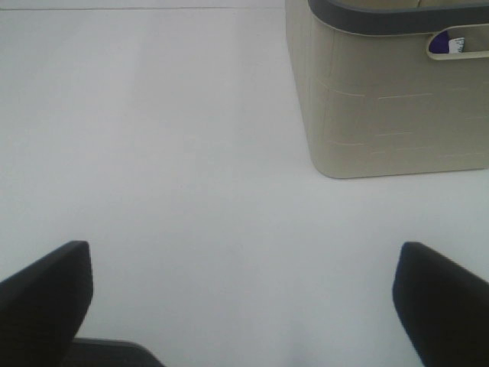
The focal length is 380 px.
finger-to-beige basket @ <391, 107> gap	11 inches
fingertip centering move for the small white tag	7 inches to the right, 2 inches up
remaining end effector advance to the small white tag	8 inches
